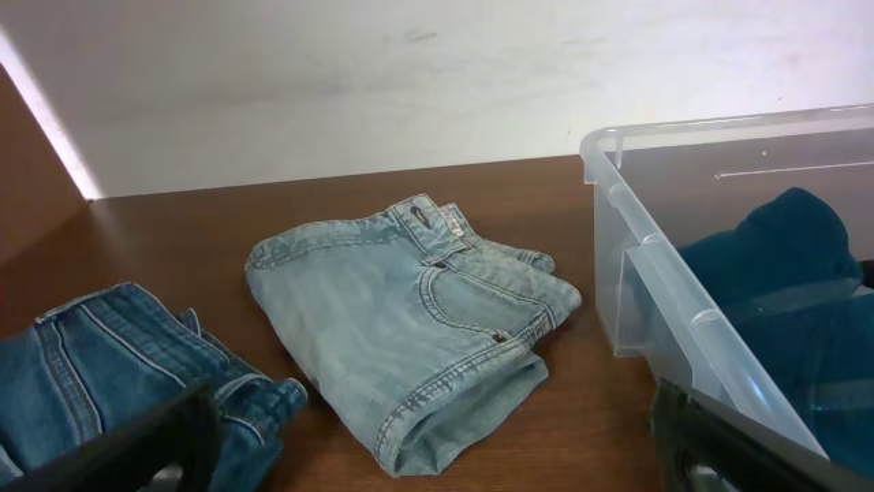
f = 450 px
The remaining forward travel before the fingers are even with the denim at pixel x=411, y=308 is 208 millimeters.
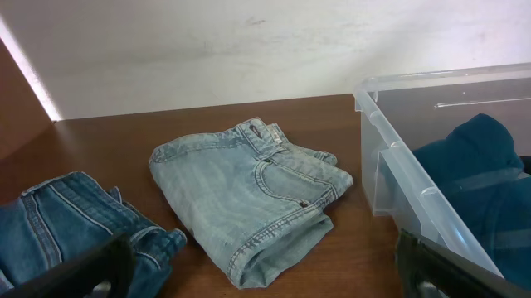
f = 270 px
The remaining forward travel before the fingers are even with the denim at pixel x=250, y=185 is 210 millimeters.
